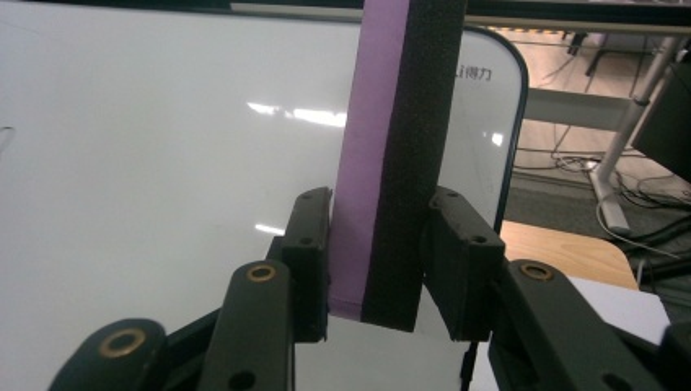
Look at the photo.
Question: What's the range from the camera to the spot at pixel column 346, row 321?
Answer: 6.8 inches

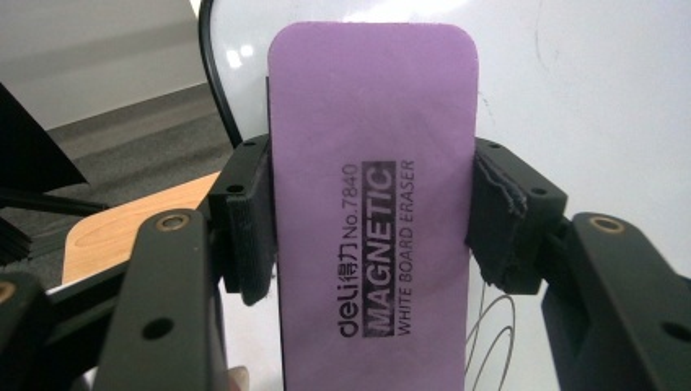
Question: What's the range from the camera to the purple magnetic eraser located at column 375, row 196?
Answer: 3.8 inches

